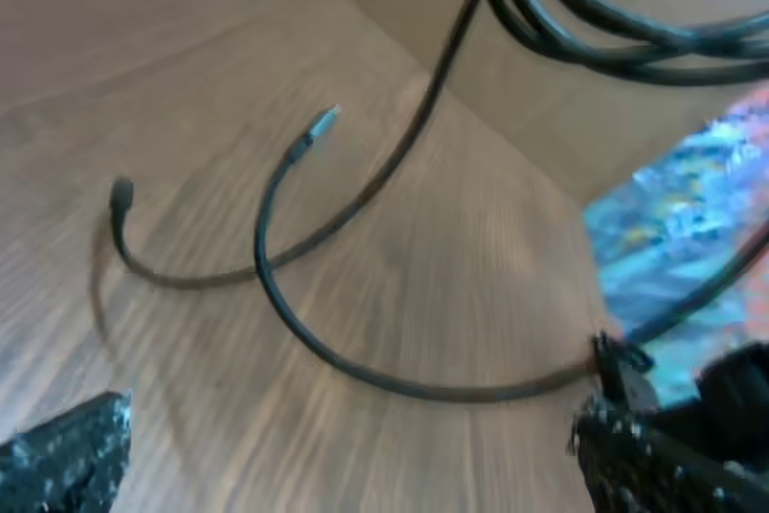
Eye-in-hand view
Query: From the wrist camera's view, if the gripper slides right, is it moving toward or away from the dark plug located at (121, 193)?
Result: Away from.
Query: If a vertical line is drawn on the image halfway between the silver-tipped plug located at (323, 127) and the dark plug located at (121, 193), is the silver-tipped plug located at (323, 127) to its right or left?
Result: Right.
